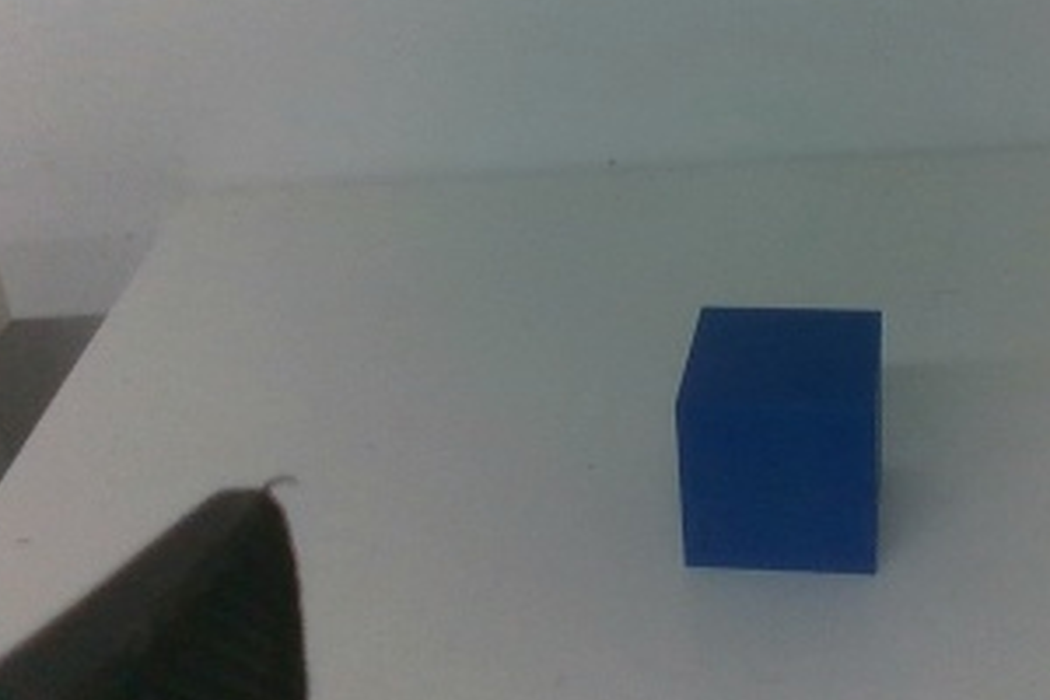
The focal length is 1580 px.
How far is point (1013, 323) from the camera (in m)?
0.519
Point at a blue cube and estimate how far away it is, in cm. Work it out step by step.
Location: (778, 442)
Endpoints: (778, 309), (778, 568)
Apparent span = 568 − 309 = 259 px
True span ≈ 6.8 cm
Distance = focal length × true span ÷ apparent span = 1580 × 6.8 ÷ 259 = 41.5 cm
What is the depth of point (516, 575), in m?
0.417
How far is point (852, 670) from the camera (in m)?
0.380
